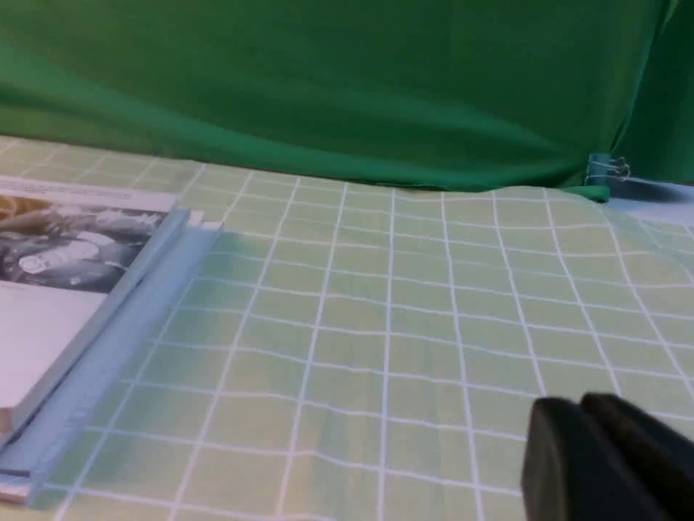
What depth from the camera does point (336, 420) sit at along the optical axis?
1.089 ft

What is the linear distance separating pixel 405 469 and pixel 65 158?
445 millimetres

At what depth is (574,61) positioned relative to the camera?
0.548m

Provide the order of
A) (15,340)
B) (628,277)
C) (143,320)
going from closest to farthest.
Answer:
(15,340) → (143,320) → (628,277)

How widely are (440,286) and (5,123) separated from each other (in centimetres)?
44.7

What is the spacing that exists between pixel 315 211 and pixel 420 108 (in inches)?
5.35

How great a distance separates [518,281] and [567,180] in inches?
6.73

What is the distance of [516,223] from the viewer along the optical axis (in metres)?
0.542

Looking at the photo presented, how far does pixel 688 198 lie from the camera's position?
0.634m

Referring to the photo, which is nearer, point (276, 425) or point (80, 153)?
point (276, 425)

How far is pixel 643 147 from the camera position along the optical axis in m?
0.604

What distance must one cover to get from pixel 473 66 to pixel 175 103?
0.270 m

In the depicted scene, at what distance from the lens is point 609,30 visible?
0.532m

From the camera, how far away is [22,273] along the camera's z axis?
1.168 feet

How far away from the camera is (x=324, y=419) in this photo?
331 millimetres

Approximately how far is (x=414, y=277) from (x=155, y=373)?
19.6cm

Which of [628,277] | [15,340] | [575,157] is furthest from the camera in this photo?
[575,157]

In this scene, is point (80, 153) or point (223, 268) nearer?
point (223, 268)

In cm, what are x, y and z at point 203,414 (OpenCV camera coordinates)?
(-7.1, 7.7, 32.5)

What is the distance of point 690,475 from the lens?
0.267 feet

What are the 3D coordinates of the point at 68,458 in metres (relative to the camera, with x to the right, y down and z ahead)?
(-0.125, 0.089, 0.293)

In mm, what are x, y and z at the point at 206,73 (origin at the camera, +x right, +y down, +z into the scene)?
(-126, -167, 590)
